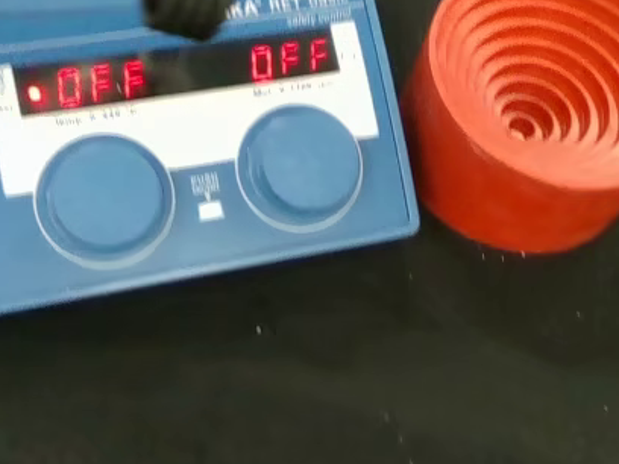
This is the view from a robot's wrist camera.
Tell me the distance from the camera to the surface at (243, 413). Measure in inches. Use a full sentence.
In camera coordinates, the surface at (243, 413) has a depth of 12 inches.

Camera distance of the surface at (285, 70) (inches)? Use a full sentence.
The distance from the camera to the surface at (285, 70) is 12 inches.

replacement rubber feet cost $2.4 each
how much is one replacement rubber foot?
$2.4 each

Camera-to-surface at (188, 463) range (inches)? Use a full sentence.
The surface at (188, 463) sits 11 inches from the camera.

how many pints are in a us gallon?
there are 8 us pints in a us gallon.

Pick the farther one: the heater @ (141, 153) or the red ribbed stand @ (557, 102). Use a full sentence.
Of the pair the heater @ (141, 153) and the red ribbed stand @ (557, 102), the one farther out is the red ribbed stand.

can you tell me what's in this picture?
a blue lab device with two knobs and a red display sits on a dark surface next to a red-orange round holder with ribbed rings inside.

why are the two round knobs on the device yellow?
they aren't yellow, both knobs are blue.

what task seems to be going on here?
probably some lab work, hard to say exactly

